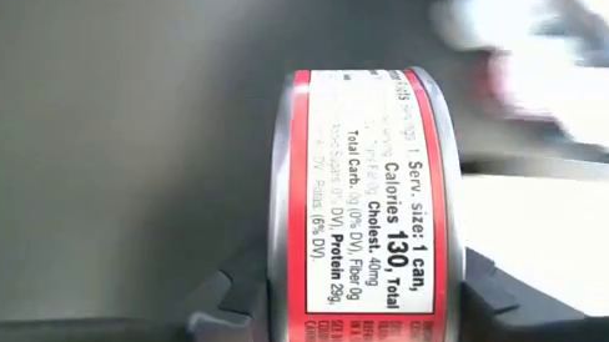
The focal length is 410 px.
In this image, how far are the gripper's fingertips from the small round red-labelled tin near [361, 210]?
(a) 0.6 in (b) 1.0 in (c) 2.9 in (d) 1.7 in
(d) 1.7 in
